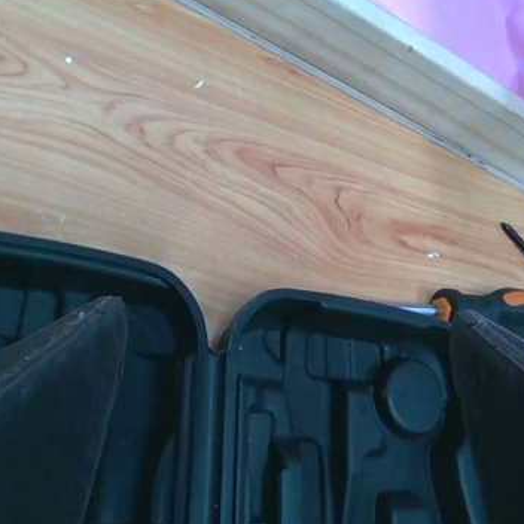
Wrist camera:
> State the distance between the gripper fingertips and the tool case seen at [304, 457].
My estimate: 12.4 centimetres.
